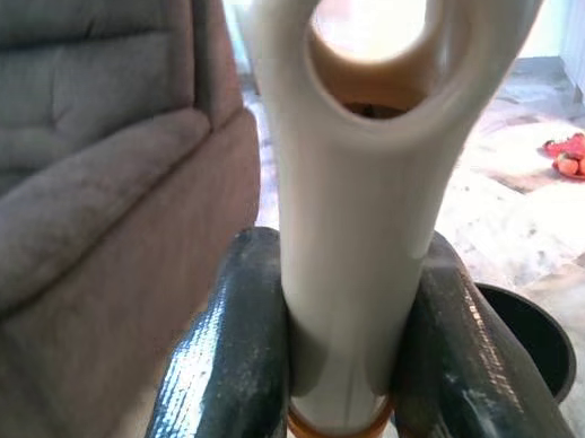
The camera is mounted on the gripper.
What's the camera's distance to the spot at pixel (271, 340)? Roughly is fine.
6 centimeters
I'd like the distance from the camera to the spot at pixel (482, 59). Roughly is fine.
6 centimeters
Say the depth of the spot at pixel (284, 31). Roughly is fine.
5 centimeters
